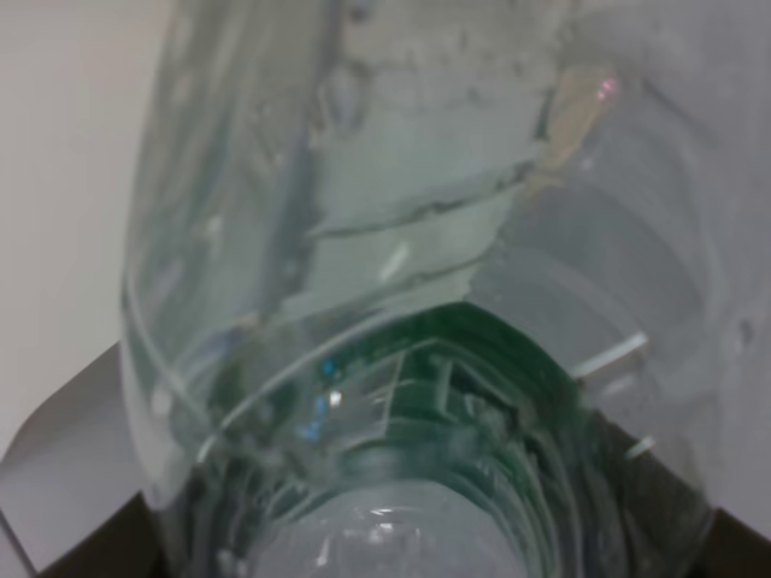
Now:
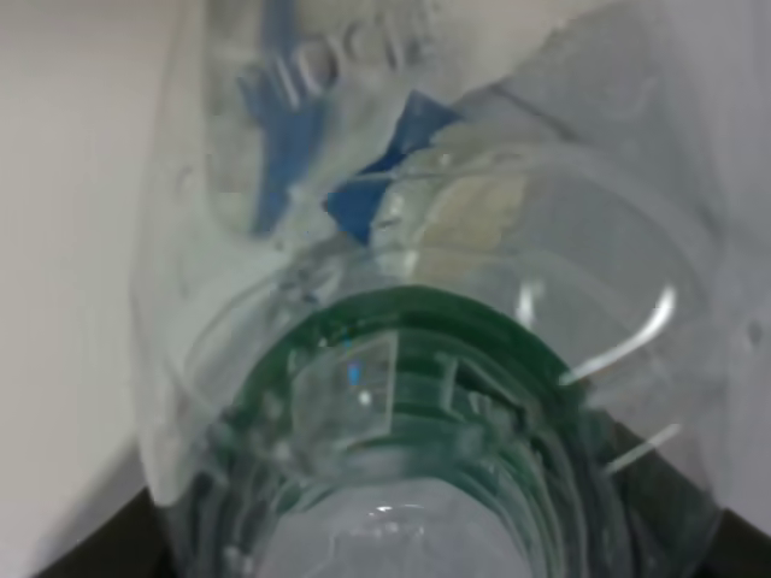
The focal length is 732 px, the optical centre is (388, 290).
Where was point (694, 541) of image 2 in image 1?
on the gripper
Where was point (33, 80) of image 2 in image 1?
out of view
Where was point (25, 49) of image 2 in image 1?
out of view
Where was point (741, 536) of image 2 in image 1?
on the gripper
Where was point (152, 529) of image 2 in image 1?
on the gripper
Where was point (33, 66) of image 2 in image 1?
out of view
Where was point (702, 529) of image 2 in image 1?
on the gripper
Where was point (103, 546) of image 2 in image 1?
on the gripper
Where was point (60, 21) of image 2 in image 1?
out of view
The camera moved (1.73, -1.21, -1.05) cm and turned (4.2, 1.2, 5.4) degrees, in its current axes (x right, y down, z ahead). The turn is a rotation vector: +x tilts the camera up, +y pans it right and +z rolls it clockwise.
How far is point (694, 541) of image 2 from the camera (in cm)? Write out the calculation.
Same point in image 1: it moves with the camera, so can't triangulate
Estimated depth ≈ 9.7 cm
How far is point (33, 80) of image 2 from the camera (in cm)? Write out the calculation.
Same point in image 1: out of view, so can't triangulate
Estimated depth ≈ 19.7 cm
